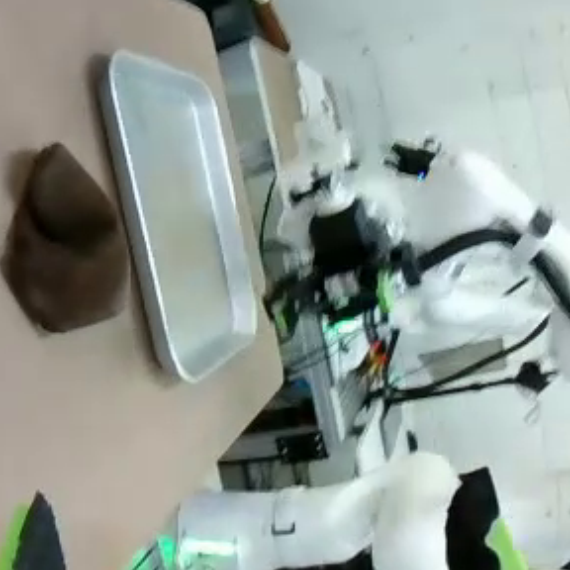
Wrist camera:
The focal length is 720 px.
Measured along its longest side, the cloth at <62, 240> is about 146 millimetres.
From the image, the width of the cloth at <62, 240> is estimated at 97 millimetres.
The tray at <183, 216> has a depth from the camera of 858 millimetres.
The z-distance from the camera to the cloth at <62, 240> is 561 millimetres.
